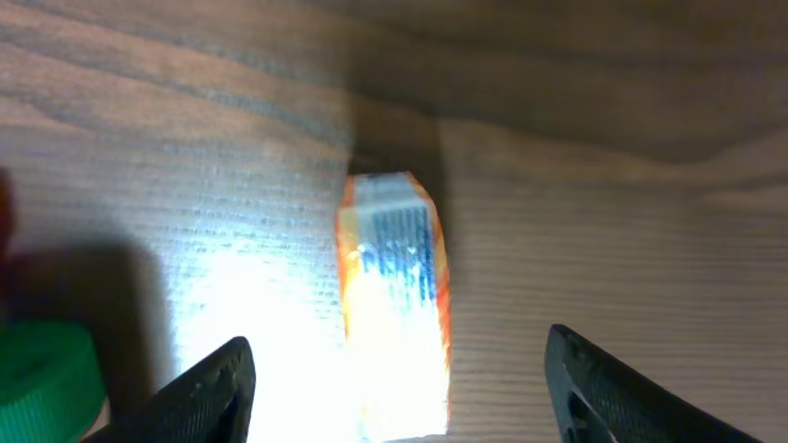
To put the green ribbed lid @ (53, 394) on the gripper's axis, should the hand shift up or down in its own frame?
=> down
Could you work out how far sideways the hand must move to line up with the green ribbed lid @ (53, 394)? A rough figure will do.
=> 4 inches to the left
